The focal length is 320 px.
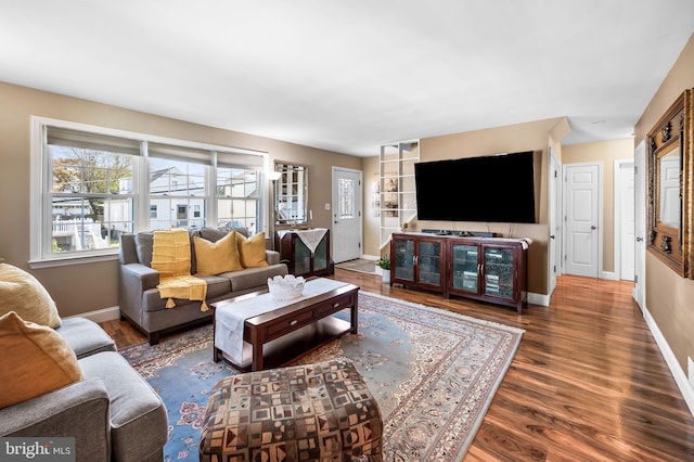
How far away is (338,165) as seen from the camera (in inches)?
252

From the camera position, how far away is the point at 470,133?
4.51 metres

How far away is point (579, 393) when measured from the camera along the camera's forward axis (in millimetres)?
2088

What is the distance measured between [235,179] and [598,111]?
4685 mm

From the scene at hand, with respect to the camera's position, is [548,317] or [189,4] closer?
[189,4]

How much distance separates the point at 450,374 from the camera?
7.56 feet

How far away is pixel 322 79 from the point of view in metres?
2.79

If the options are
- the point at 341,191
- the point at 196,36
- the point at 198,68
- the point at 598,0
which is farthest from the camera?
the point at 341,191

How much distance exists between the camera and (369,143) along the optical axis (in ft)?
18.0

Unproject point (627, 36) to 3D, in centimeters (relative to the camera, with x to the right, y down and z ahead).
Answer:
(184, -128, 207)

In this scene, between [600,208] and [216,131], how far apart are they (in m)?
6.17

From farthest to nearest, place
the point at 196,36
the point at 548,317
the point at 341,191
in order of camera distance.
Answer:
the point at 341,191 → the point at 548,317 → the point at 196,36

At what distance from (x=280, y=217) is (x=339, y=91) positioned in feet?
8.99

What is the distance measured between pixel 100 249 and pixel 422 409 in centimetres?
361

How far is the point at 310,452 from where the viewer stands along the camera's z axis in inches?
45.2

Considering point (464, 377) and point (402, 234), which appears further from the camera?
point (402, 234)

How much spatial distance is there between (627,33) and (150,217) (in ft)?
15.4

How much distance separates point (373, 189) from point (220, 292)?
4.40m

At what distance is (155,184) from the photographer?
387cm

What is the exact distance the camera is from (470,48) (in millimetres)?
2250

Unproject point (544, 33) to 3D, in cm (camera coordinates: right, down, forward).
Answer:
(128, -128, 204)

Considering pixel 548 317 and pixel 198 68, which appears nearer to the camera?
pixel 198 68

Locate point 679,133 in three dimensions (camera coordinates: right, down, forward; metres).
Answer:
(2.20, -0.64, 2.09)
